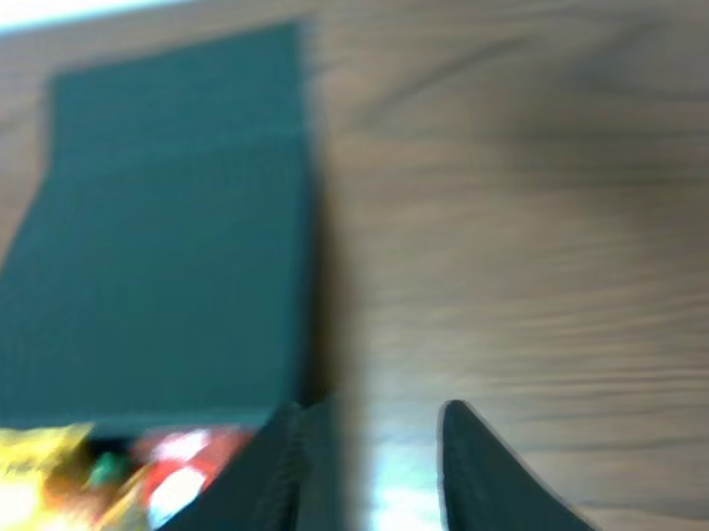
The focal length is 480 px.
Operator: distance from camera to pixel (76, 201)?
A: 66.3 centimetres B: 32.3 centimetres C: 7.7 centimetres D: 15.7 centimetres
Robot: B
Operator: Quick one: depth of pixel (547, 112)?
A: 27.9 centimetres B: 13.5 centimetres
Robot: A
Operator: Depth ordering question: pixel (234, 140) in front of pixel (567, 289) relative to the camera?
A: Yes B: No
Robot: B
Operator: What's the depth to pixel (68, 401)?
A: 101.5 centimetres B: 49.2 centimetres C: 23.9 centimetres
Robot: C
Operator: Tell me how far into the scene pixel (641, 86) sits, measured from the camera.
A: 111.6 centimetres B: 26.9 centimetres C: 54.8 centimetres
Robot: B
